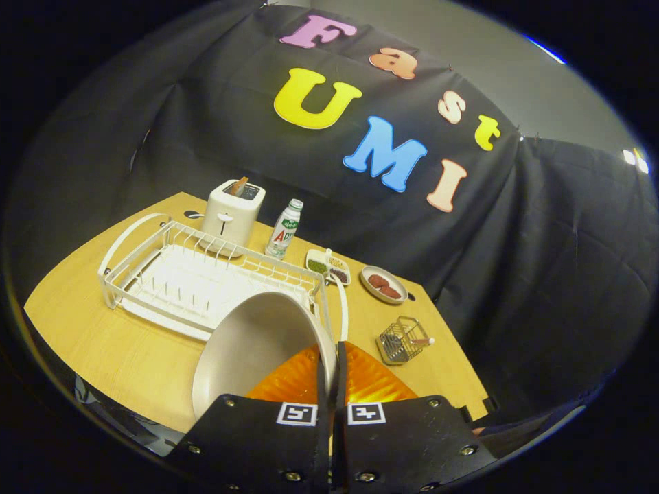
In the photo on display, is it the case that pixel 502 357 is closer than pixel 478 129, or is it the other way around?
pixel 502 357

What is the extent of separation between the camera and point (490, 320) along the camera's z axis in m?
0.826

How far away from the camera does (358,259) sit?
107.9 centimetres

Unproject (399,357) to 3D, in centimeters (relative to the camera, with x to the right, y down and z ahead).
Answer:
(14.7, 26.9, 40.7)

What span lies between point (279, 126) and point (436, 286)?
1.233 m

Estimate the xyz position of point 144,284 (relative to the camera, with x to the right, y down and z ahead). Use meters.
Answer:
(-0.350, 0.075, 0.312)

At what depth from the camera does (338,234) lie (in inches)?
39.69

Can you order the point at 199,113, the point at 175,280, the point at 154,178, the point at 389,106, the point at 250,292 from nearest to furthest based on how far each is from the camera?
the point at 175,280 → the point at 250,292 → the point at 199,113 → the point at 154,178 → the point at 389,106

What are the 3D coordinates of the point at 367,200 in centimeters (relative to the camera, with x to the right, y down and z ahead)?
(16.7, -23.6, 96.7)

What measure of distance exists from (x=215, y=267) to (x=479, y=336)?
1.153 m

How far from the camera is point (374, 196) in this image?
3.163ft

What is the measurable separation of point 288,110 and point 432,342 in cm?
98.0

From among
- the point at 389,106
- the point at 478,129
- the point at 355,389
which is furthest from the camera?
the point at 478,129

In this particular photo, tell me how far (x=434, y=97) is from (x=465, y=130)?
0.267 m

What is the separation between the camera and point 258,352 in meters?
0.198

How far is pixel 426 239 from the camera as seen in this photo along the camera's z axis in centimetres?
107.5

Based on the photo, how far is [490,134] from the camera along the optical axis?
897mm

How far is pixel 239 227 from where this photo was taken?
486 mm

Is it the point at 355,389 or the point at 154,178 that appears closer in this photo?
the point at 355,389

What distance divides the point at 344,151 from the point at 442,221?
63.3cm

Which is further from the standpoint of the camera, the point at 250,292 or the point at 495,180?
the point at 495,180

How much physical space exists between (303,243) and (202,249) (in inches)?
15.37

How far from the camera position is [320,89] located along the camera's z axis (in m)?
0.701
